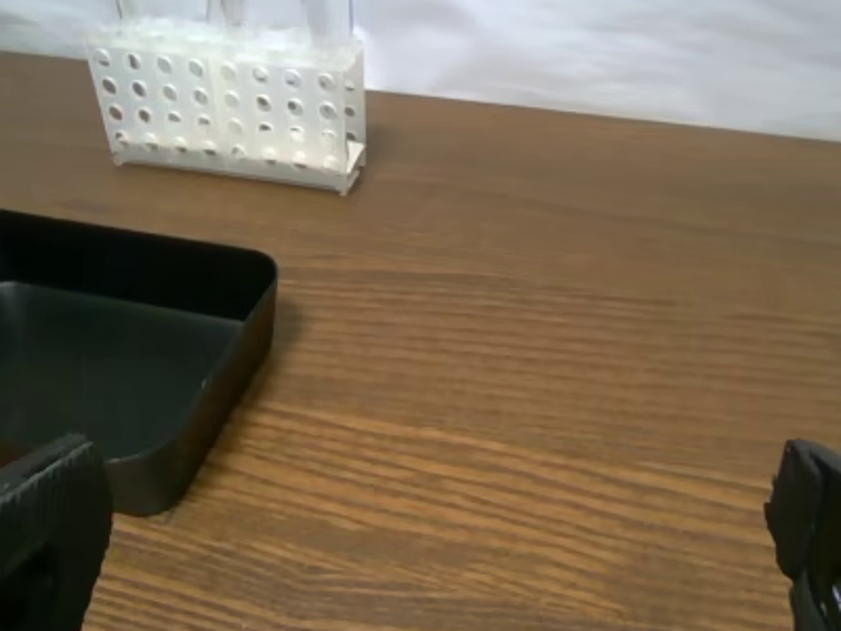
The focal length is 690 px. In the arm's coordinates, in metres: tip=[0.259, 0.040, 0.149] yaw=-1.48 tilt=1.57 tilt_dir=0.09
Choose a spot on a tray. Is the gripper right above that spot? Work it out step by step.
Tray: pixel (19, 358)
Spot straight below the gripper: below the image
Offset right in the image ≈ -0.210 m
Offset up in the image ≈ 0.171 m
Image right, in the arm's axes = (cos(yaw), sin(yaw)) = (cos(-1.48), sin(-1.48)) = (0.091, -0.996)
Image up, in the arm's axes = (-sin(yaw), cos(yaw)) = (0.996, 0.091)
Move = offset right × image right + offset up × image up = -0.210 × (0.091, -0.996) + 0.171 × (0.996, 0.091) = (0.151, 0.225) m
New position = tip + move = (0.259, 0.040) + (0.151, 0.225) = (0.410, 0.265) m
Distance to move = √(0.151² + 0.225²) = 0.271 m
Lined up (within 0.02 m)? 0.271 ≥ 0.02, so no
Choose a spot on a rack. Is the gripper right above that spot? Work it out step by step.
Rack: pixel (234, 95)
Spot straight below the gripper: below the image
Offset right in the image ≈ -0.151 m
Offset up in the image ≈ 0.348 m
Image right, in the arm's axes = (cos(yaw), sin(yaw)) = (cos(-1.48), sin(-1.48)) = (0.091, -0.996)
Image up, in the arm's axes = (-sin(yaw), cos(yaw)) = (0.996, 0.091)
Move = offset right × image right + offset up × image up = -0.151 × (0.091, -0.996) + 0.348 × (0.996, 0.091) = (0.333, 0.182) m
New position = tip + move = (0.259, 0.040) + (0.333, 0.182) = (0.592, 0.222) m
Distance to move = √(0.333² + 0.182²) = 0.379 m
Lined up (within 0.02 m)? 0.379 ≥ 0.02, so no
